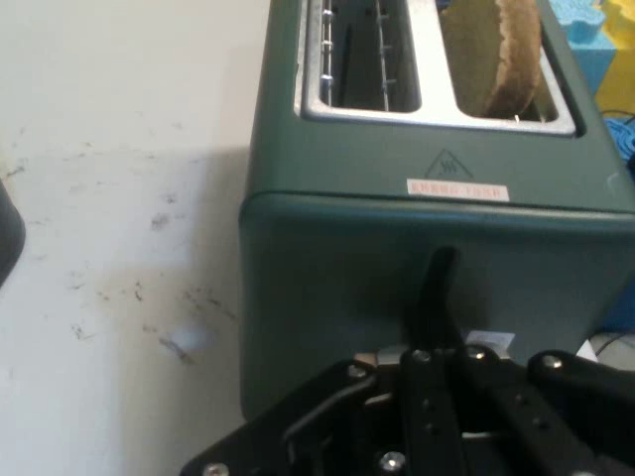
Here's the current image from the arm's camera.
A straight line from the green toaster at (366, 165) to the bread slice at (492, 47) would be 0.085 m long.
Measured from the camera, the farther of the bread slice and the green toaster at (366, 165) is the bread slice.
